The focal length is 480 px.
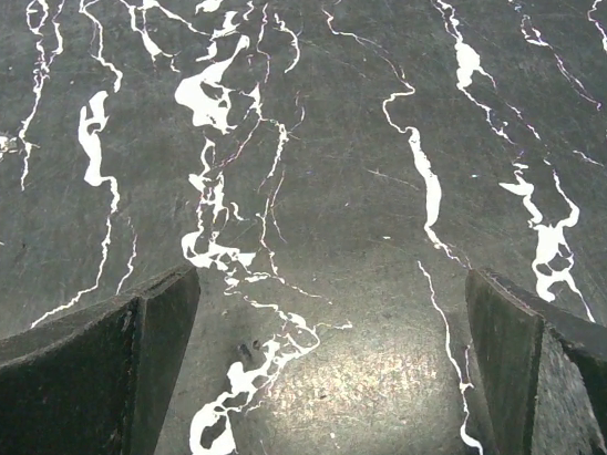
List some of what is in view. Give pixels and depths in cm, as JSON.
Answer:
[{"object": "bare bench", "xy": [349, 114], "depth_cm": 21.6}]

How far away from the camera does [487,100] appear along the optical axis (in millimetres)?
210

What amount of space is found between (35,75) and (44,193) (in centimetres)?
7.0

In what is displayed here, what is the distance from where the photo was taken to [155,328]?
0.403ft

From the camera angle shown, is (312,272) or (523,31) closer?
(312,272)

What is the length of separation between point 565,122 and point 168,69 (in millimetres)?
188

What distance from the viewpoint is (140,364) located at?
4.51 inches

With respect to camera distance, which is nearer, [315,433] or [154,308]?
[154,308]

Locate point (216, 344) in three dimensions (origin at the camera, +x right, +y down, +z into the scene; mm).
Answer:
(-31, 43, 182)

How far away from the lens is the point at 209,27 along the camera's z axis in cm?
24.9

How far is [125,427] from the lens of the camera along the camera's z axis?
108mm

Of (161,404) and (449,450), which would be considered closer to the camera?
(161,404)

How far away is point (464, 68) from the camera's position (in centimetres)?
21.9

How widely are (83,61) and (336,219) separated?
0.155m

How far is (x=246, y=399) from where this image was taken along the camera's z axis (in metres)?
0.172

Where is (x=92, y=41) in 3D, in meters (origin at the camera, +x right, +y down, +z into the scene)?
(-0.107, -0.095, 0.254)

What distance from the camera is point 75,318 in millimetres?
106

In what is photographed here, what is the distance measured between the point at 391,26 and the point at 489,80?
0.057 m
